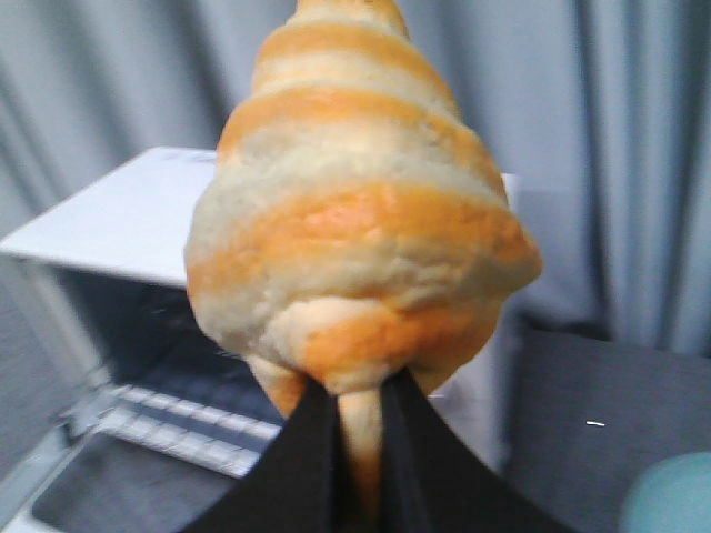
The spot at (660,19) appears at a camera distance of 41.9 cm.
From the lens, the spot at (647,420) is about 47.6 cm away.
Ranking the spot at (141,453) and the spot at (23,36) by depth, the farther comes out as the spot at (23,36).
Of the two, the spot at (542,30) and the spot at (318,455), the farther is the spot at (542,30).
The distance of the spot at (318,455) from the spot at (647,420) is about 48.7 cm.
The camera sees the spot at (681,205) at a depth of 50.0 cm.
